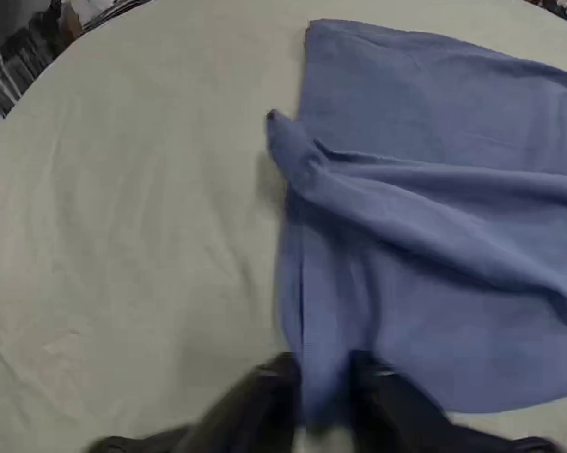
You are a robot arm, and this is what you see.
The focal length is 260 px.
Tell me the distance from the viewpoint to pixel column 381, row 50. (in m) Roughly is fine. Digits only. 0.19
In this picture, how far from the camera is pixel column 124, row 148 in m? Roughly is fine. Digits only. 0.18
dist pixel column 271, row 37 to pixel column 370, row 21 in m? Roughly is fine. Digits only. 0.12
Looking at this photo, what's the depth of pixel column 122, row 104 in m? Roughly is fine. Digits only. 0.22
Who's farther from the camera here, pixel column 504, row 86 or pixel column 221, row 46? pixel column 221, row 46
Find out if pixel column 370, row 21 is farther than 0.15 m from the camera Yes.
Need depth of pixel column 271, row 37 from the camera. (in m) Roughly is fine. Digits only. 0.23
